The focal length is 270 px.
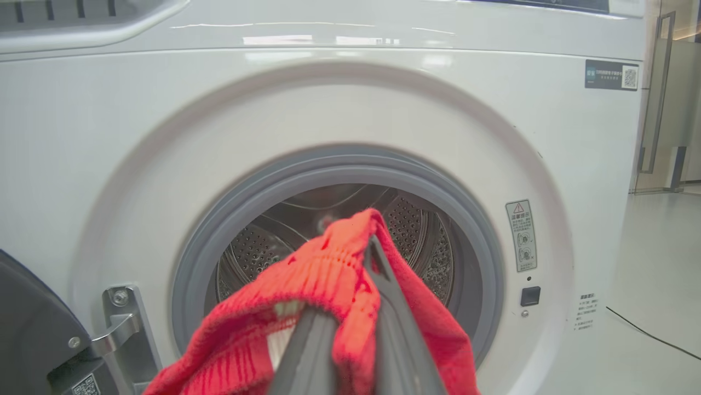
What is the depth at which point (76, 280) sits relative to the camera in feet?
0.60

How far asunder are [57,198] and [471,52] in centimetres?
29.9

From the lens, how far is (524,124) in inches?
8.15

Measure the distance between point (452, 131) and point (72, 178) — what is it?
26.7cm

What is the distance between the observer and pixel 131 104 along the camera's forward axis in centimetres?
16.2

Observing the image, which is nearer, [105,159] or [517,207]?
[105,159]

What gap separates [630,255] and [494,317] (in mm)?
1654

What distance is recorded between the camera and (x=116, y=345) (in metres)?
0.19

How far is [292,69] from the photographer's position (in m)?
0.17

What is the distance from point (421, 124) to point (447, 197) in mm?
63

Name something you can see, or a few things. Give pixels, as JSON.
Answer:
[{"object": "red cloth", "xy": [322, 275]}, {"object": "dark washing machine door", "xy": [33, 329]}]

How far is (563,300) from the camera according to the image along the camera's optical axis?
0.832 ft

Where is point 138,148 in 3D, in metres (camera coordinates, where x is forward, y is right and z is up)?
(0.173, -0.140, 0.030)

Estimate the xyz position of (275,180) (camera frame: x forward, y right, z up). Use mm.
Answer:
(203, -57, 9)

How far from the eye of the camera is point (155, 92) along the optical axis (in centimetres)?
16.4

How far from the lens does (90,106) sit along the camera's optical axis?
157mm
